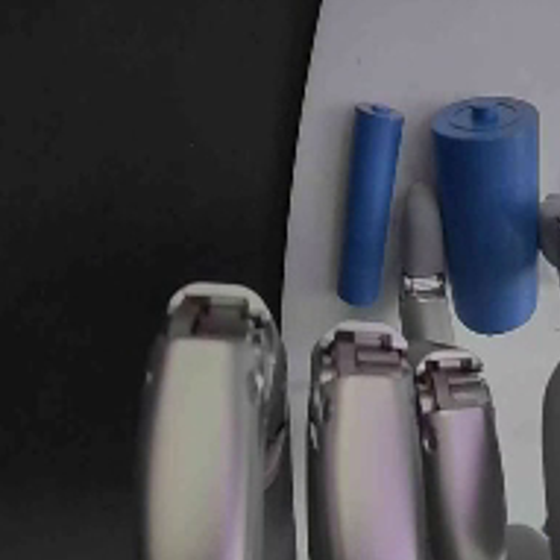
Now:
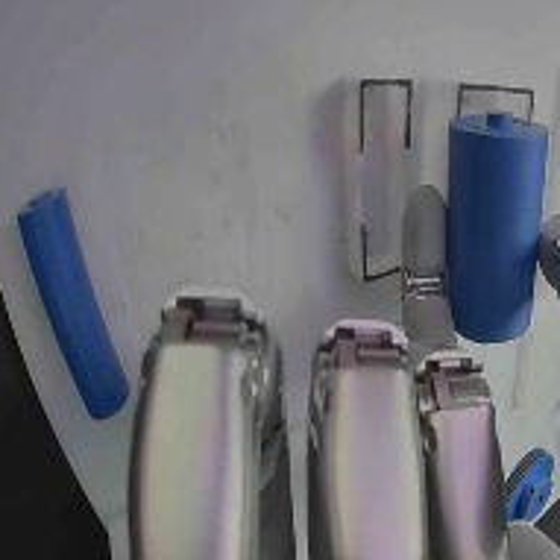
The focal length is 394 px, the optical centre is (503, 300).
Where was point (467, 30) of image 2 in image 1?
out of view
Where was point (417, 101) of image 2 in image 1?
out of view
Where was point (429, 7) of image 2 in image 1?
out of view
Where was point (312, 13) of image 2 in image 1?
out of view
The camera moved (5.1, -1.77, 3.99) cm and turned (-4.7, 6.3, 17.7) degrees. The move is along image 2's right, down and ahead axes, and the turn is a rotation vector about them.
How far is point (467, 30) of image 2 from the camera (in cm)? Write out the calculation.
Match in image 1: out of view, so can't triangulate
Depth by eye ≈ 14.2 cm
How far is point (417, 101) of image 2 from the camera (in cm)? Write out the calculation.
Match in image 1: out of view, so can't triangulate
Depth by eye ≈ 12.8 cm
